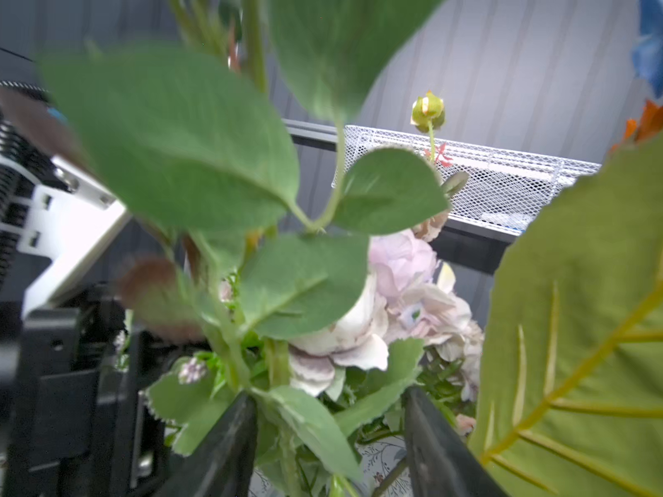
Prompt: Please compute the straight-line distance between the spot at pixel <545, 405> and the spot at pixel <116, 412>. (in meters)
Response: ~0.129 m

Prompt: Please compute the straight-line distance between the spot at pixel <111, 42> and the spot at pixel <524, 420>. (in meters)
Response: ~0.756 m

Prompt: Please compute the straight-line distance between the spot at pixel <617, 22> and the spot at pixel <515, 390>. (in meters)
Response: ~0.610 m

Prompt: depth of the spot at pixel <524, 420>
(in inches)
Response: ~3.6 in

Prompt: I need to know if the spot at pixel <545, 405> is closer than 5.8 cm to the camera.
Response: no

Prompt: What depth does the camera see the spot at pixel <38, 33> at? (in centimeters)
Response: ~43.0 cm

